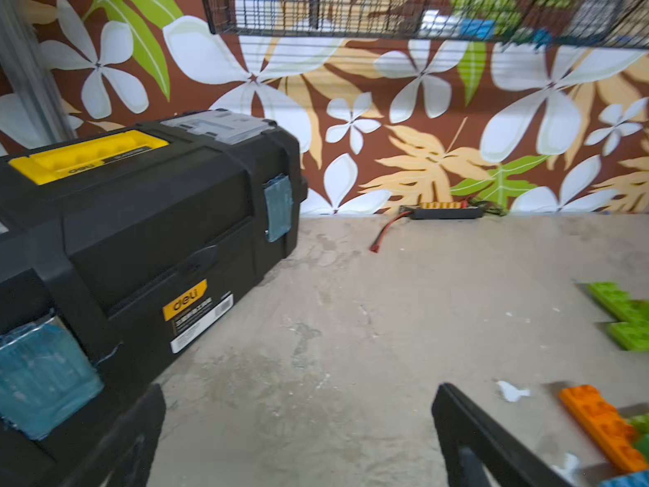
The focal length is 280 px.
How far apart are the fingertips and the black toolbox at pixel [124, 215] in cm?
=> 18.3 centimetres.
